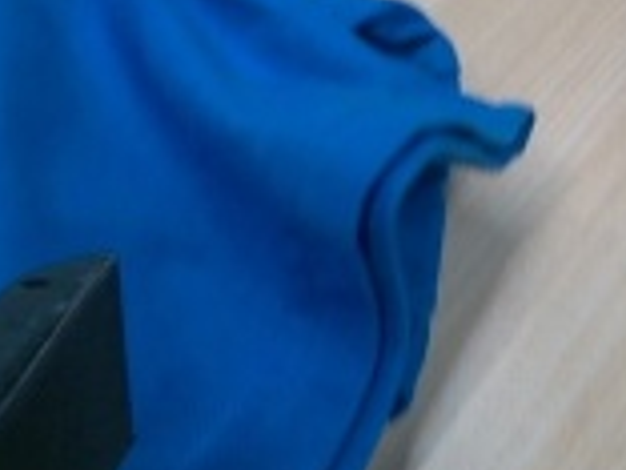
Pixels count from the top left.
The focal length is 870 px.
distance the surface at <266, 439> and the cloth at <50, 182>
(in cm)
approximately 4.9 centimetres

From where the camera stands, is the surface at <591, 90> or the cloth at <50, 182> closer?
the cloth at <50, 182>

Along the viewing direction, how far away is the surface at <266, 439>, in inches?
approximately 5.1 inches

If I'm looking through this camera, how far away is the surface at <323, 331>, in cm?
approximately 13.7 centimetres

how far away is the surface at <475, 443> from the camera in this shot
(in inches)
approximately 5.8 inches

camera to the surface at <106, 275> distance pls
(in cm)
approximately 9.1 centimetres

